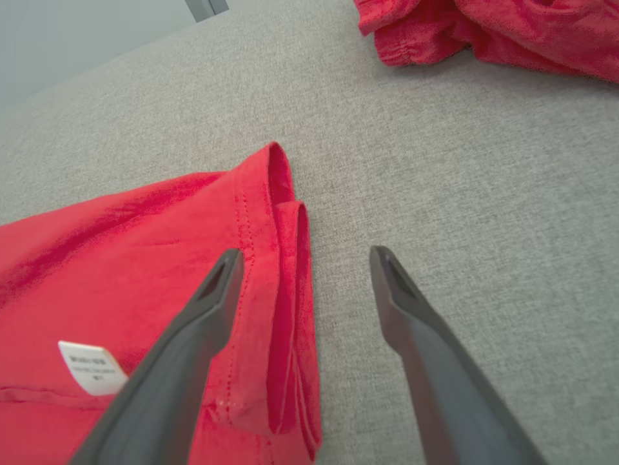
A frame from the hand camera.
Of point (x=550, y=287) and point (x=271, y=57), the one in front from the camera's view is point (x=550, y=287).
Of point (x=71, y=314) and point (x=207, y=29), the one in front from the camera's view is point (x=71, y=314).
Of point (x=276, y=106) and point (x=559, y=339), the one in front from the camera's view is point (x=559, y=339).
